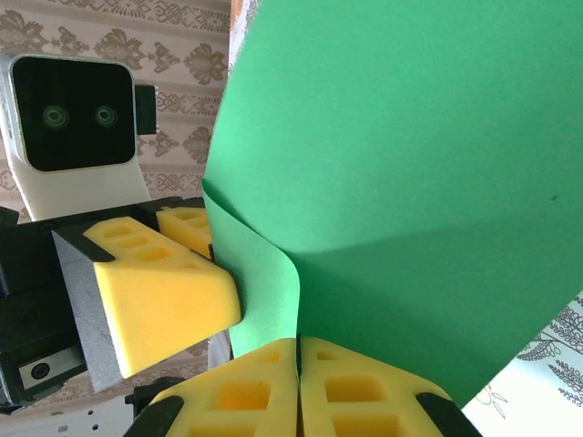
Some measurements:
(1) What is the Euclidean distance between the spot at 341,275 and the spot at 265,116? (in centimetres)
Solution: ~4.2 centimeters
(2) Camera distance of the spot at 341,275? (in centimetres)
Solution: Somewhere near 8.7 centimeters.
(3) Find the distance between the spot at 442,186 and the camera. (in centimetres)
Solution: It's 7.7 centimeters away.
